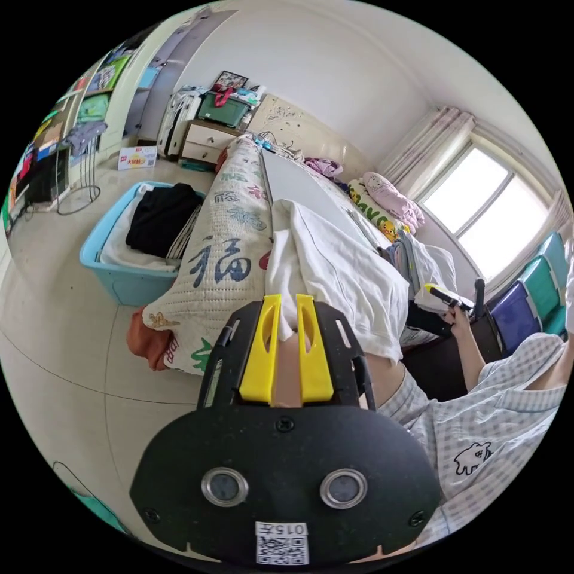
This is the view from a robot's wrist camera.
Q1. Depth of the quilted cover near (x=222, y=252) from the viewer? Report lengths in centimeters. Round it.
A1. Looks like 26 cm.

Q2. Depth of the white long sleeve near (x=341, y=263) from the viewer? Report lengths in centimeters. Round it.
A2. Looks like 37 cm.

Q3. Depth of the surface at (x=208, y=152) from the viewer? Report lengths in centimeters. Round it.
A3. Looks like 124 cm.

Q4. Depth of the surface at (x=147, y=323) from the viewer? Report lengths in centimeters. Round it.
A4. Looks like 22 cm.

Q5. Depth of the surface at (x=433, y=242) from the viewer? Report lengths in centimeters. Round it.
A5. Looks like 150 cm.

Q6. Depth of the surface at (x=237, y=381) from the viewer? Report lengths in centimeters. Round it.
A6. Looks like 6 cm.

